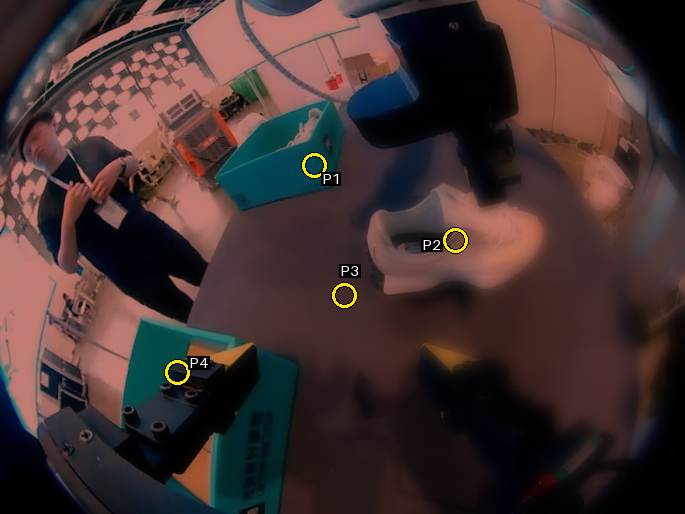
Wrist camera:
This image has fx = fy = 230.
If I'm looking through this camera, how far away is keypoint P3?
362 millimeters
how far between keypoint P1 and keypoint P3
312 millimeters
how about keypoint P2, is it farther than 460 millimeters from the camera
No
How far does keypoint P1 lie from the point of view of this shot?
496 millimeters
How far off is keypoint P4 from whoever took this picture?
59 millimeters
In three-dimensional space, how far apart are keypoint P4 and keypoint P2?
270 millimeters
